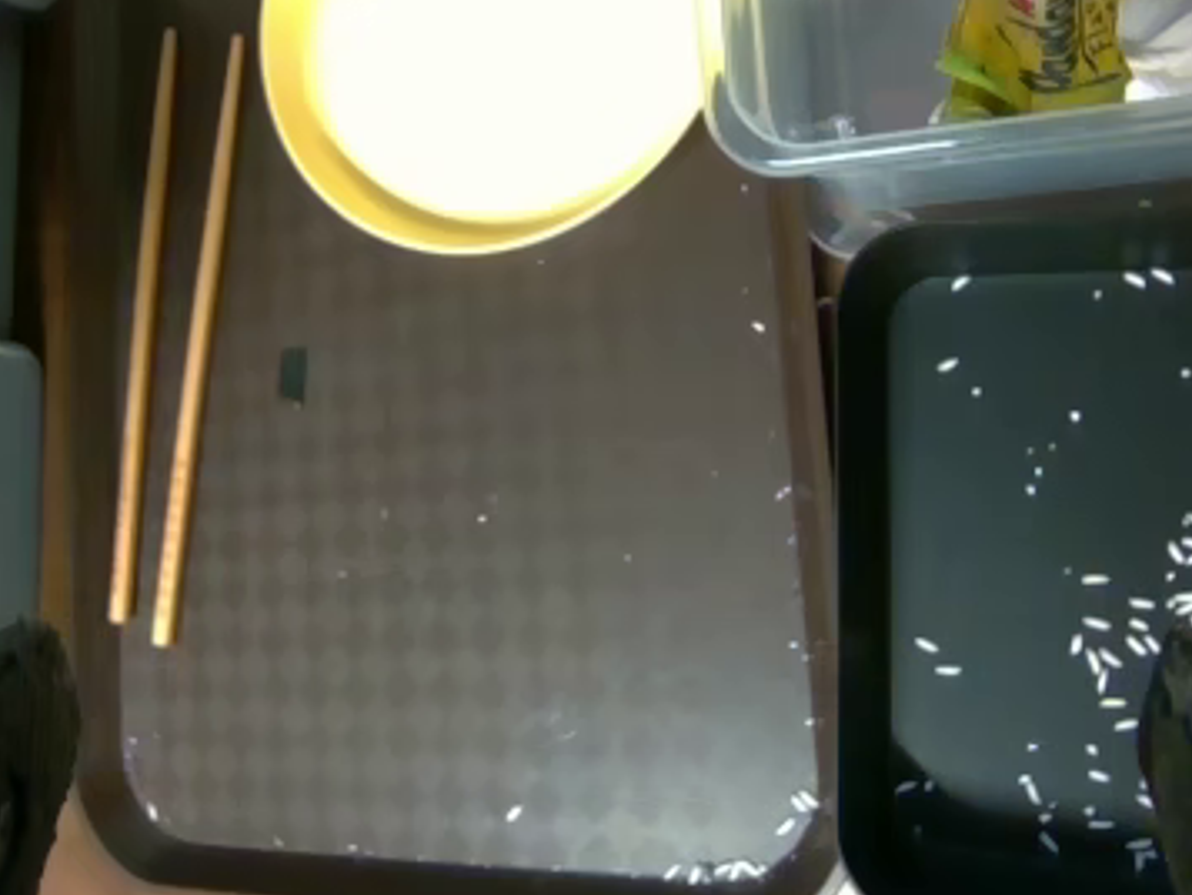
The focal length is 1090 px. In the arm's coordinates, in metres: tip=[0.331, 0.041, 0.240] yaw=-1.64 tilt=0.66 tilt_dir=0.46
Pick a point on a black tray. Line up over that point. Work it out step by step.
Black tray: at (973, 552)
Going straight down, the gripper lands at: (903, 546)
Offset right in the image ≈ 0.020 m
Offset up in the image ≈ -0.002 m
Image right, in the arm's axes = (cos(yaw), sin(yaw)) = (cos(-1.64), sin(-1.64)) = (-0.069, -0.998)
Image up, in the arm's axes = (-sin(yaw), cos(yaw)) = (0.998, -0.069)
Move = offset right × image right + offset up × image up = 0.020 × (-0.069, -0.998) + (-0.002) × (0.998, -0.069) = (-0.003, -0.020) m
Goal = tip + move = (0.331, 0.041) + (-0.003, -0.020) = (0.328, 0.021) m
Length of the move = √((-0.003)² + (-0.020)²) = 0.02022 m
Already lined up (within 0.02 m)? 0.02022 ≥ 0.02, so no
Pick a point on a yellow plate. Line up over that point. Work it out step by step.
Yellow plate: at (482, 48)
Going straight down, the gripper lands at: (903, 546)
Offset right in the image ≈ -0.141 m
Offset up in the image ≈ 0.172 m
Image right, in the arm's axes = (cos(yaw), sin(yaw)) = (cos(-1.64), sin(-1.64)) = (-0.069, -0.998)
Image up, in the arm's axes = (-sin(yaw), cos(yaw)) = (0.998, -0.069)
Move = offset right × image right + offset up × image up = -0.141 × (-0.069, -0.998) + 0.172 × (0.998, -0.069) = (0.181, 0.129) m
Goal = tip + move = (0.331, 0.041) + (0.181, 0.129) = (0.512, 0.170) m
Length of the move = √(0.181² + 0.129²) = 0.222 m
Already lined up (within 0.02 m)? 0.222 ≥ 0.02, so no
